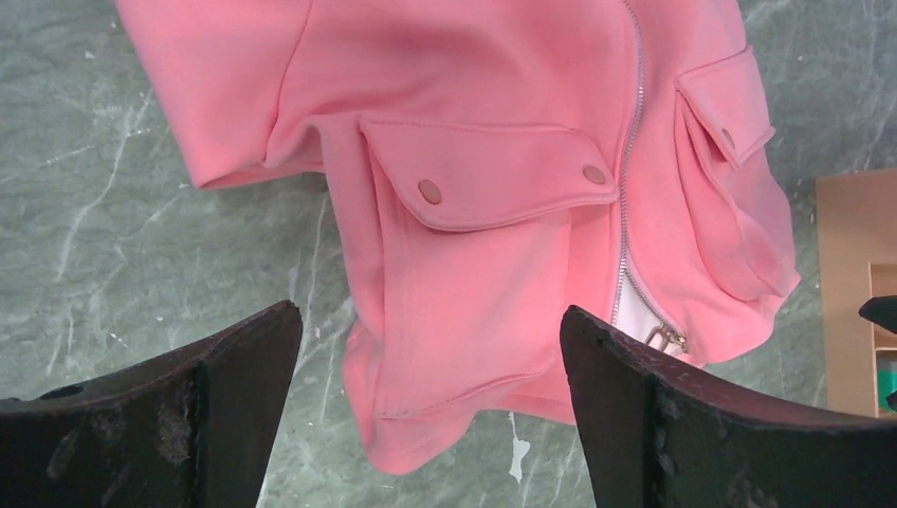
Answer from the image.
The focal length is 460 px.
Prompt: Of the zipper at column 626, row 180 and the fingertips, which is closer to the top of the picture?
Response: The zipper at column 626, row 180 is closer to the top edge than the fingertips.

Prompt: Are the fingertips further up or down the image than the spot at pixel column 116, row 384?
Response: The fingertips are further up in the image.

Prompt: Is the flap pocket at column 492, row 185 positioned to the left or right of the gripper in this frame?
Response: From what I can see, right.

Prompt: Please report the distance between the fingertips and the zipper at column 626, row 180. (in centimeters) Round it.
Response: The fingertips are 22 centimeters from the zipper at column 626, row 180.

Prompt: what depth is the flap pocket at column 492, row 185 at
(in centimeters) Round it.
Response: Estimated at 28 centimeters.

